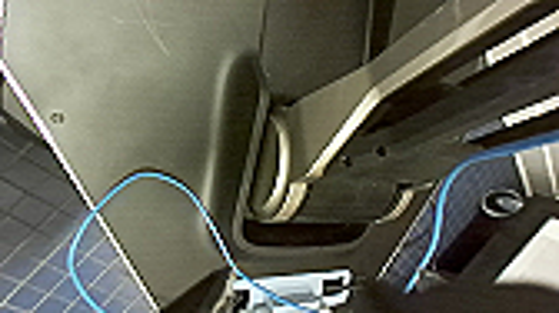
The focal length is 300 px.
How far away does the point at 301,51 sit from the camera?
39.4 cm

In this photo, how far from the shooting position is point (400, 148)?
0.206 m

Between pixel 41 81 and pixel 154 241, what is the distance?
0.180 metres

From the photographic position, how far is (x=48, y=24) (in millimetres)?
248

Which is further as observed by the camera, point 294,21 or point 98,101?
point 294,21

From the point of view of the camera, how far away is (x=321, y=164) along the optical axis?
0.823ft

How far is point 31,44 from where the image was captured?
245 mm

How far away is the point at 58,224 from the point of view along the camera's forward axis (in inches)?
22.00

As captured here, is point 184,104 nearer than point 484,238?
Yes

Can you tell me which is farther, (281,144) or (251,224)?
(251,224)

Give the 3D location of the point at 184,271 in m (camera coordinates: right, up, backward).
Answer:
(-0.104, -0.123, -0.339)

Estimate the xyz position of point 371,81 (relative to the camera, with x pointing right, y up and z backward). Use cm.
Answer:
(7.1, 6.1, -22.1)

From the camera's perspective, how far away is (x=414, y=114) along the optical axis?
0.199 meters

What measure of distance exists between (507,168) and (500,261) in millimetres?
456

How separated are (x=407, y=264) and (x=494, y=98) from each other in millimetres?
1061

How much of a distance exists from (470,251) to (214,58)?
127.8cm

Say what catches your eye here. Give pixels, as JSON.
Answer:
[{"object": "loose blue cable", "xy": [184, 188]}]

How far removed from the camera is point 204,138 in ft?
1.062
